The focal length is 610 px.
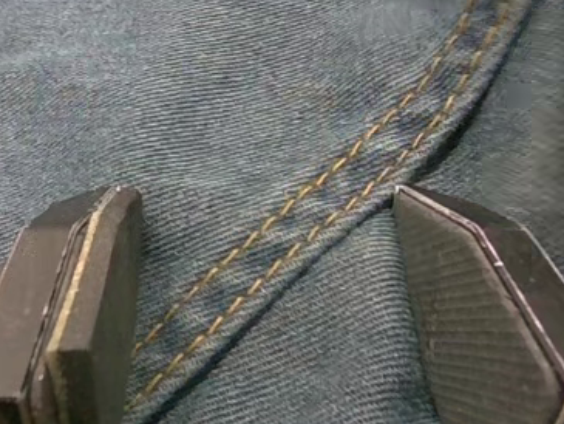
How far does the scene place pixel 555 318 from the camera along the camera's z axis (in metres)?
0.07

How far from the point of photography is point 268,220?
0.319ft

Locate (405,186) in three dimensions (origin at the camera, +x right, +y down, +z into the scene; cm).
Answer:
(1.9, -0.4, 9.6)

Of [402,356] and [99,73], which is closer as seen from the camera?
[402,356]

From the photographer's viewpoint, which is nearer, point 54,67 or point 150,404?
point 150,404

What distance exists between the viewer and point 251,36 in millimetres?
112

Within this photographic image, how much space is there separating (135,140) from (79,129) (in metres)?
0.01

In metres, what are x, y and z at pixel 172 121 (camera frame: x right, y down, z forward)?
(-0.020, -0.016, 0.106)

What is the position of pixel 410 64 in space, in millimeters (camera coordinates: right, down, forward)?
(22, -26, 107)

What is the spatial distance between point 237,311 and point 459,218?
1.32 inches

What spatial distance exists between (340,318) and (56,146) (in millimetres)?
58

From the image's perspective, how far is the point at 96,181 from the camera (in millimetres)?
103

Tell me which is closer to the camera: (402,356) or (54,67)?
(402,356)

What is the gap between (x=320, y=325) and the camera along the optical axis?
0.09 meters

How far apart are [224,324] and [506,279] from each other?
3.9cm

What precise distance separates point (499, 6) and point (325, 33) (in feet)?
0.10

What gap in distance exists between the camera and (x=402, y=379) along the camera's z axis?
3.37 inches

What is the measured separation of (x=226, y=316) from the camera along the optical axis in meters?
0.09

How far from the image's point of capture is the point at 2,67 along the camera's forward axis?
4.50 inches

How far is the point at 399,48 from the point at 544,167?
3.2 cm

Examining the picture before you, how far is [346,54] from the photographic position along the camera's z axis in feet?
0.36
